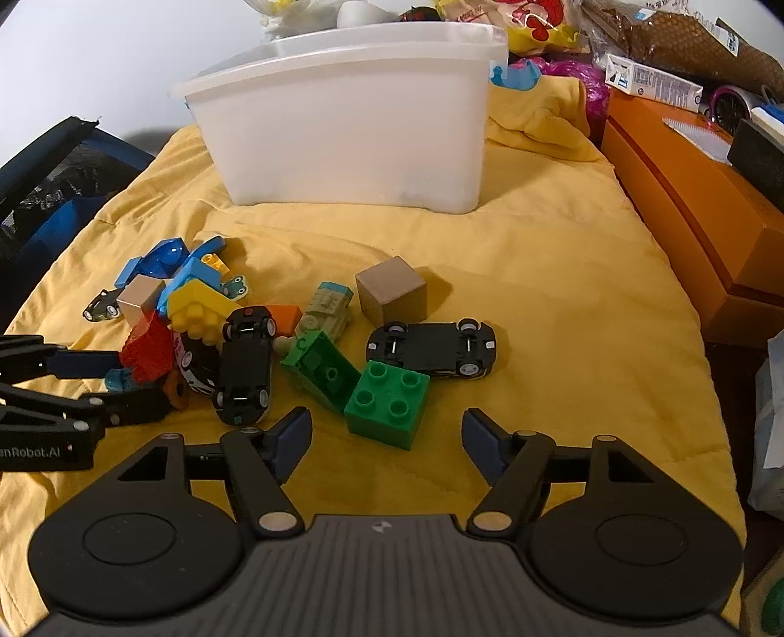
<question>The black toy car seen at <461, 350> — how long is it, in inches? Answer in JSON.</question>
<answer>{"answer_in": 2.6}</answer>
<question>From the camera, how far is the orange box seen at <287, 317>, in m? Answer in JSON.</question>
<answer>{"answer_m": 0.200}</answer>
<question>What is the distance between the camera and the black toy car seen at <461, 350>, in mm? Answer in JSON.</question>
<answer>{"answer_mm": 176}</answer>
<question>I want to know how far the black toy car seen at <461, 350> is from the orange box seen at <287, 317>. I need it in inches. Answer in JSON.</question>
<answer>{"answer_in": 3.8}</answer>
